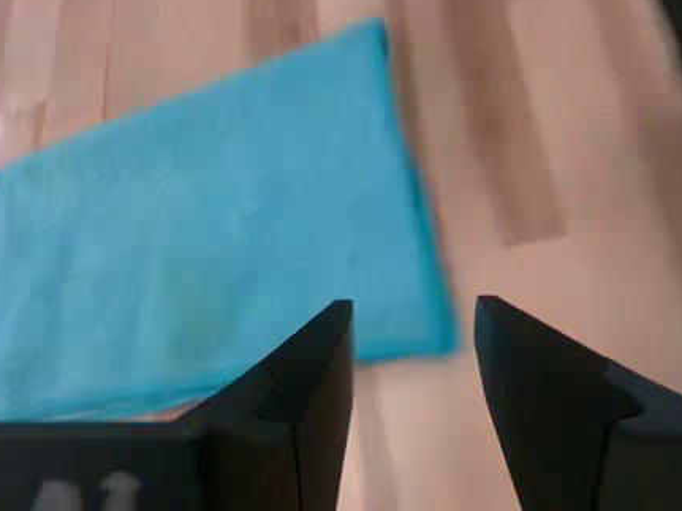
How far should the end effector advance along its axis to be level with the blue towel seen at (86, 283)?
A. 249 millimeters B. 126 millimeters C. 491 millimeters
B
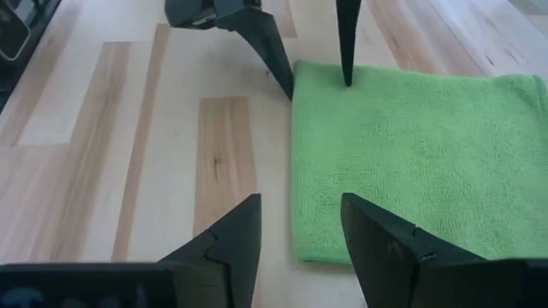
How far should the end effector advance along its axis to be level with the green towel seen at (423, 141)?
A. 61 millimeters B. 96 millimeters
B
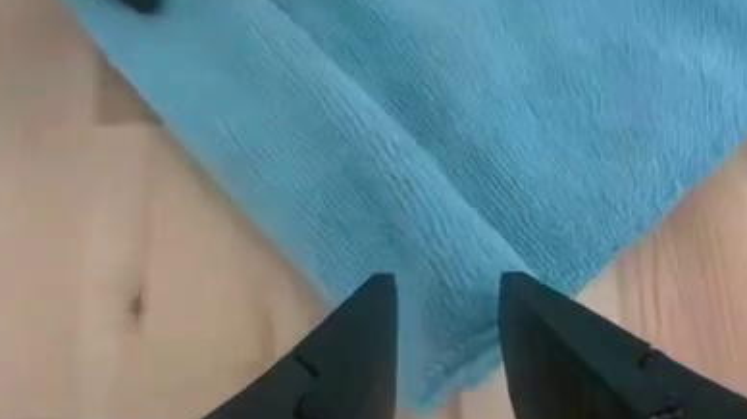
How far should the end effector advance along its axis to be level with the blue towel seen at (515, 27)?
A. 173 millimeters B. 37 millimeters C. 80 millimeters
C
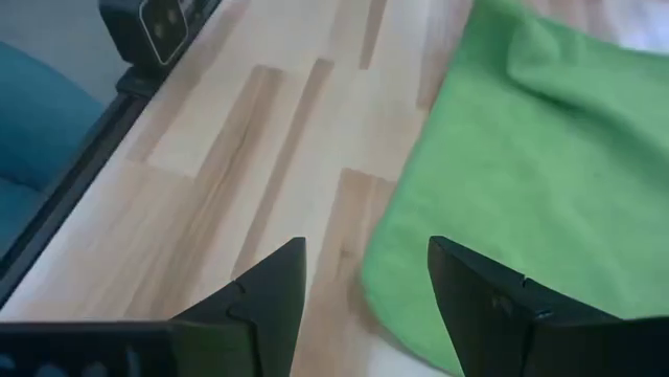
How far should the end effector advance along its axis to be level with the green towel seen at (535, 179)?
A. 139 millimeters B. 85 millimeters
A
